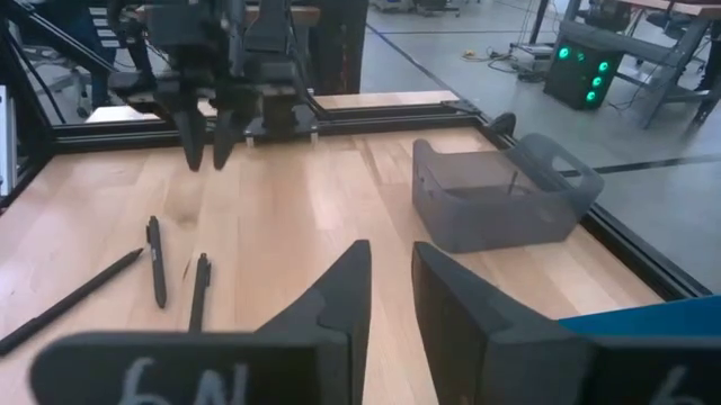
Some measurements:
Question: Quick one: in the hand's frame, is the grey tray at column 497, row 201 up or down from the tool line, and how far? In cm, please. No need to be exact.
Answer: The gripper's vertical error to the grey tray at column 497, row 201, expressed in its own frame, is 8 centimetres down.

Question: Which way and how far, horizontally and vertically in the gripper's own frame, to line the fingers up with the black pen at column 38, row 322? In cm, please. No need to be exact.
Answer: Move 30 centimetres to the left and 16 centimetres down.

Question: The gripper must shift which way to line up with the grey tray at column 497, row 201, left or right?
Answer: That's right.

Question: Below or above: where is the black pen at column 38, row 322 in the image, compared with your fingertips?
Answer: The black pen at column 38, row 322 appears below the fingertips in the image.

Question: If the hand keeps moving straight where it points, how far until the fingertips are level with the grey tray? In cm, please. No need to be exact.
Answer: Roughly 27 centimetres.

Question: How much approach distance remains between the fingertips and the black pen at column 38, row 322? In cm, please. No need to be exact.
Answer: Around 17 centimetres forward.

